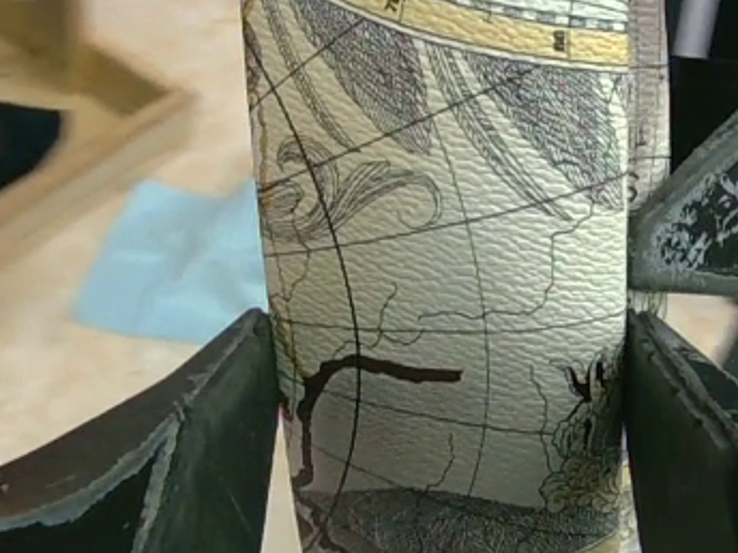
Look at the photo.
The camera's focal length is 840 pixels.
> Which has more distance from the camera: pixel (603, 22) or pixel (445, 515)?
Pixel (445, 515)
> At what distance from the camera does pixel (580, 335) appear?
About 12.5 cm
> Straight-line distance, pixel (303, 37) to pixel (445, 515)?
About 7.8 cm
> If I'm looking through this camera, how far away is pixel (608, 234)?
About 12.2 cm
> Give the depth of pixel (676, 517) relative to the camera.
About 11.0 cm
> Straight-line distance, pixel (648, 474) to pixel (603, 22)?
About 6.9 cm
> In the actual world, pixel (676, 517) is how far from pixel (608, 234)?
About 4.1 cm
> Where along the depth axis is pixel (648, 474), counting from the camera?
About 12.8 cm
